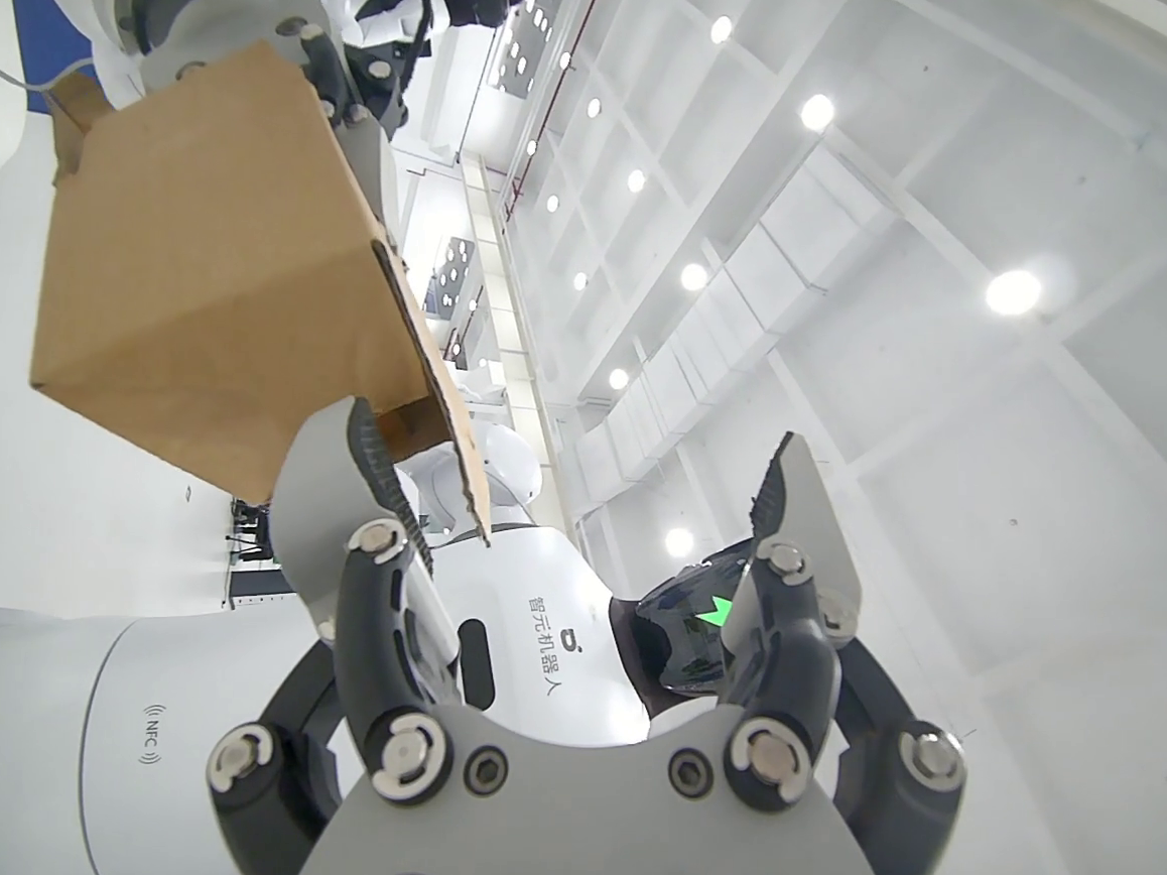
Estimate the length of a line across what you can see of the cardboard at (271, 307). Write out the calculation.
Physical span ≈ 14.1 cm
Endpoints: (256, 502), (291, 64)
Apparent span = √((291 - 256)² + (502 - 64)²) = 439 px
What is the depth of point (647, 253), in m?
5.34
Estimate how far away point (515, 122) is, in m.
7.35
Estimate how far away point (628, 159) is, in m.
5.68
